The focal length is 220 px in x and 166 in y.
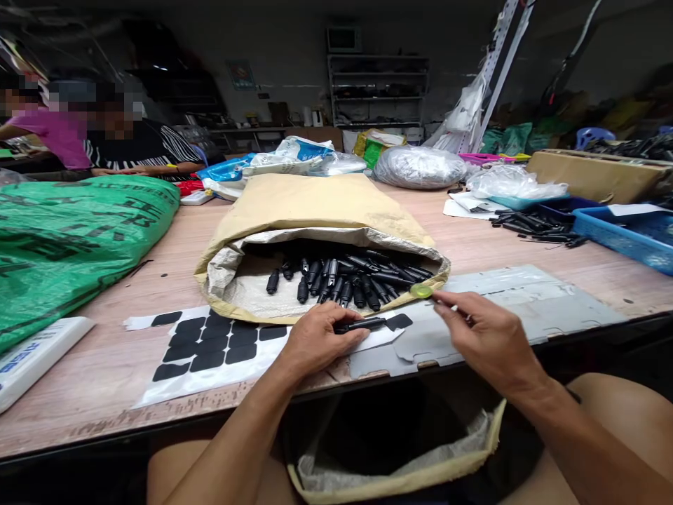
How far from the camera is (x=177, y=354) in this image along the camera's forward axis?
0.33m

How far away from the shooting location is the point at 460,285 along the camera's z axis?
39.0 centimetres

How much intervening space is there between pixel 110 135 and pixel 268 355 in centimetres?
145.4

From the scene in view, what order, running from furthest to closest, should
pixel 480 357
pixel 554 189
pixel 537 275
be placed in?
1. pixel 554 189
2. pixel 537 275
3. pixel 480 357

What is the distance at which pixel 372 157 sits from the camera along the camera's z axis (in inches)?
47.03

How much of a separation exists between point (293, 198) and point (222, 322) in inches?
15.56

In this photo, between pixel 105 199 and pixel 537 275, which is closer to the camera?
pixel 537 275

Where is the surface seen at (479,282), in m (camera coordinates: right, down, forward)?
(0.273, 0.076, 0.392)

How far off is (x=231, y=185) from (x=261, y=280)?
0.59 metres

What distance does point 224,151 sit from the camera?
339.7 centimetres

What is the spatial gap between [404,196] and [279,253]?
1.953ft

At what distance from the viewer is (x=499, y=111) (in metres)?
3.29

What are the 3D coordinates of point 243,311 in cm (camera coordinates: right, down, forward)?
(-14.3, 12.1, 35.5)

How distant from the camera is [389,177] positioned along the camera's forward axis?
90.7 centimetres

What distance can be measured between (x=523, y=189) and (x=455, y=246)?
0.39 meters

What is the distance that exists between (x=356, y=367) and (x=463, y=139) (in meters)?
1.54

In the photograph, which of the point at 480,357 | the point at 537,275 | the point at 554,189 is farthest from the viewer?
the point at 554,189

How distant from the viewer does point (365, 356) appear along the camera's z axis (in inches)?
11.41

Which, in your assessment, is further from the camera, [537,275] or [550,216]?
[550,216]

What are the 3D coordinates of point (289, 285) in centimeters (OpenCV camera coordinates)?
(-8.9, 8.5, 43.3)

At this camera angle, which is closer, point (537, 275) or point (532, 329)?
point (532, 329)

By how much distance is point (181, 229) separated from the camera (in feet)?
2.34

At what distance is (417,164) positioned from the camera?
32.55 inches
